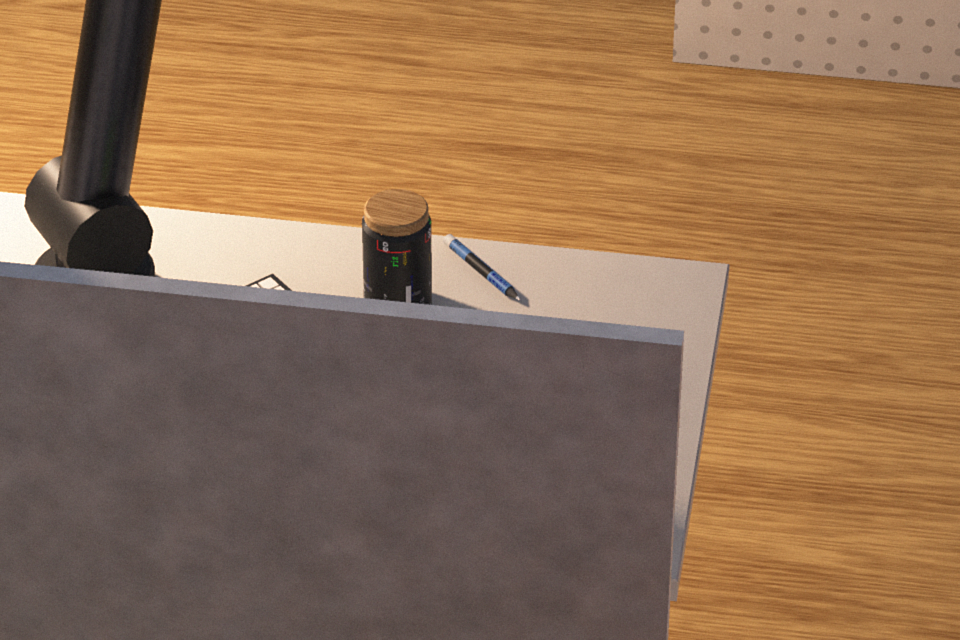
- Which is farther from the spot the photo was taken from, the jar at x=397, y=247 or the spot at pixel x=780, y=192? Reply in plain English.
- Of the pair the jar at x=397, y=247 and the spot at pixel x=780, y=192, the one farther out is the spot at pixel x=780, y=192.
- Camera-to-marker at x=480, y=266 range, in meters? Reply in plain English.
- The marker at x=480, y=266 lies at roughly 3.58 meters from the camera.
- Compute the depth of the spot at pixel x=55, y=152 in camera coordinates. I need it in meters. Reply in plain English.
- The scene depth at the spot at pixel x=55, y=152 is 4.91 meters.
